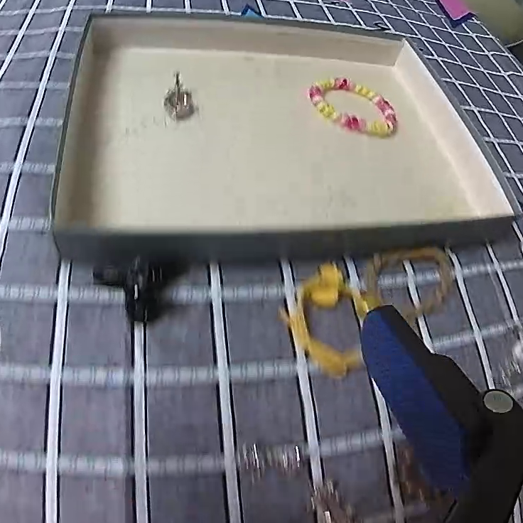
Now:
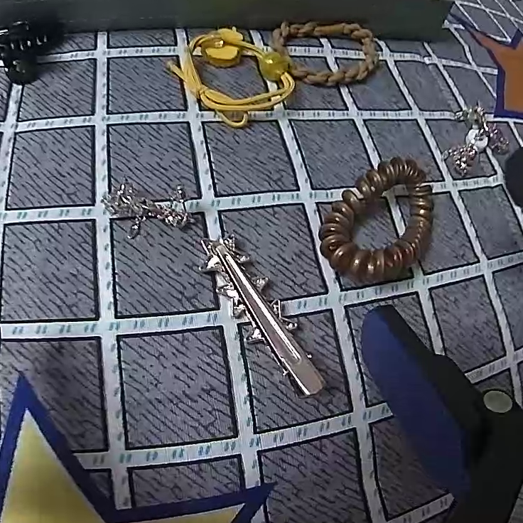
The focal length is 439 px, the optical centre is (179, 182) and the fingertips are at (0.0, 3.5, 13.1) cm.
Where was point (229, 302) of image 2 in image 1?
out of view
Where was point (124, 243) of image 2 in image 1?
[249, 487]
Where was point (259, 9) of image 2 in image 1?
[354, 240]
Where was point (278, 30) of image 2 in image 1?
[371, 261]
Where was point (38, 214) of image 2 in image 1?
[175, 462]
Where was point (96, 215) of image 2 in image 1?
[225, 466]
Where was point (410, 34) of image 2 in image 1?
[477, 239]
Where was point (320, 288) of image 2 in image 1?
[388, 506]
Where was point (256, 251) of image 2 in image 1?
[346, 485]
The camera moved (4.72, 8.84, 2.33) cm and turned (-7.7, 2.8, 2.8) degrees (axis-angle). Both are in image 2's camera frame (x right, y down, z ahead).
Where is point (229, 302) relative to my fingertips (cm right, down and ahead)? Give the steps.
In image 1: out of view, so can't triangulate
Depth: about 14.2 cm
Right of the camera = (x - centre x) * depth / focal length = (229 - 179) * 14.2 / 439 = 1.6 cm
Down from the camera = (y - centre y) * depth / focal length = (302 - 182) * 14.2 / 439 = 3.9 cm
Offset = (right, down, depth) - fingertips = (1.6, 3.9, 14.2) - (0.0, 3.5, 13.1) = (1.6, 0.4, 1.1) cm
Would closing now pinch that exact spot? maybe
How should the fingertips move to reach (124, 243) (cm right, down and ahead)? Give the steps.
In image 1: (249, 487)
Lens distortion: too large to triangulate
Depth: about 15.1 cm
Right of the camera = (x - centre x) * depth / focal length = (124 - 179) * 15.1 / 439 = -1.9 cm
Down from the camera = (y - centre y) * depth / focal length = (243 - 182) * 15.1 / 439 = 2.1 cm
Offset = (right, down, depth) - fingertips = (-1.9, 2.1, 15.1) - (0.0, 3.5, 13.1) = (-1.9, -1.4, 2.0) cm
Would closing now pinch that exact spot? no
